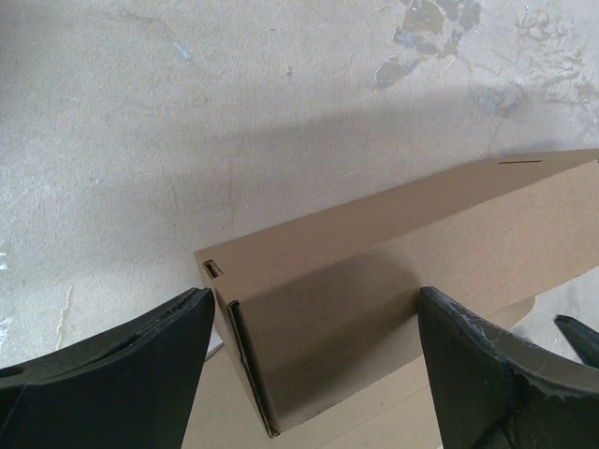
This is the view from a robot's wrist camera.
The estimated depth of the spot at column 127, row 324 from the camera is 0.11 metres.
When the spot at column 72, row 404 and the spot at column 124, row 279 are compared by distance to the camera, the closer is the spot at column 72, row 404.
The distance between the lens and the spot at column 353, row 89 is 0.22 metres.
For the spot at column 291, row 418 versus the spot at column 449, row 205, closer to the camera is the spot at column 291, row 418.
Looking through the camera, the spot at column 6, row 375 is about 0.08 metres away.
